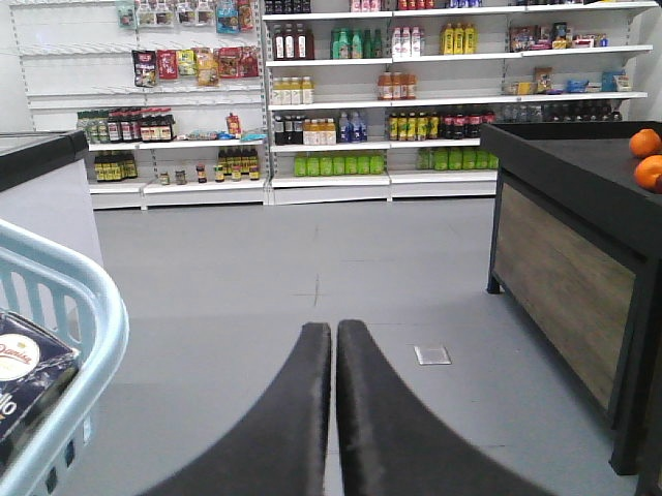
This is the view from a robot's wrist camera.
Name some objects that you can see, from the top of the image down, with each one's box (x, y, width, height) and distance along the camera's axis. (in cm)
- white shelving unit: [263, 0, 395, 205], 387.2 cm
- white shelving unit: [8, 0, 262, 209], 383.5 cm
- yellow bottle: [441, 23, 13, 32], 365.6 cm
- yellow bottle: [453, 24, 11, 31], 364.3 cm
- yellow bottle: [463, 24, 14, 31], 361.0 cm
- green bottle: [363, 29, 9, 30], 368.5 cm
- green bottle: [371, 29, 12, 29], 376.3 cm
- red snack bag: [157, 50, 21, 30], 380.9 cm
- black package: [132, 51, 25, 37], 379.5 cm
- black display counter: [482, 122, 180, 352], 147.1 cm
- orange fruit: [629, 128, 33, 30], 160.7 cm
- black display counter: [0, 131, 102, 134], 143.9 cm
- green bottle: [448, 147, 14, 24], 390.6 cm
- green bottle: [433, 148, 16, 23], 391.4 cm
- orange fruit: [634, 155, 28, 36], 125.1 cm
- green bottle: [320, 155, 13, 21], 387.6 cm
- green bottle: [294, 156, 13, 21], 389.8 cm
- light blue plastic basket: [0, 220, 128, 276], 29.8 cm
- black package: [0, 312, 79, 161], 23.8 cm

